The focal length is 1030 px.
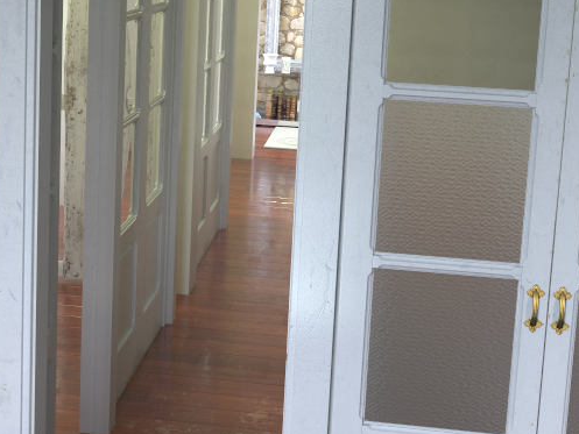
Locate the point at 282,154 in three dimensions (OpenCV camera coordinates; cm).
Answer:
(-6, -57, 943)

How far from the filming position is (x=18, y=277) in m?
2.72

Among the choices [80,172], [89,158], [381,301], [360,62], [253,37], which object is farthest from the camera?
[253,37]

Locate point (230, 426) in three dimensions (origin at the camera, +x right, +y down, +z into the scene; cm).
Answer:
(-24, 84, 429)

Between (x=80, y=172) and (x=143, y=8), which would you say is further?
(x=80, y=172)

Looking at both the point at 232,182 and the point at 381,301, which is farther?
the point at 232,182

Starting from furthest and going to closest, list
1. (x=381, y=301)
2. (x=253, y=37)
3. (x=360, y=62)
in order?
(x=253, y=37)
(x=381, y=301)
(x=360, y=62)

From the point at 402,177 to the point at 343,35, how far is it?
385mm

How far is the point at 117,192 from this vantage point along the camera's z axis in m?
3.92

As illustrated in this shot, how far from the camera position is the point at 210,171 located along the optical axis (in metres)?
6.39

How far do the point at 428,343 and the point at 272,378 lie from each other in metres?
2.15

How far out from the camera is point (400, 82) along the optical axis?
251 centimetres

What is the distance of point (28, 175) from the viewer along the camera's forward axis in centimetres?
265

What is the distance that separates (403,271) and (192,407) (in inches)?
79.7

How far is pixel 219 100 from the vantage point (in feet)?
21.8

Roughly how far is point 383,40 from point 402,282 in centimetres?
61

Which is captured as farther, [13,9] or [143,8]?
[143,8]

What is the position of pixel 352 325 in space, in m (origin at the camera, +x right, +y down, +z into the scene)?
(0.16, 0.27, 2.67)

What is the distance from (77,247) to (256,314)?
1.09m

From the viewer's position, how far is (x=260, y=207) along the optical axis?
757 cm

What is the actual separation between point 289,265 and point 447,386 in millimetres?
3632

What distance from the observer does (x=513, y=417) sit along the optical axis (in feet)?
8.84

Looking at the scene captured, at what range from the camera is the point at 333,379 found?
8.98 ft
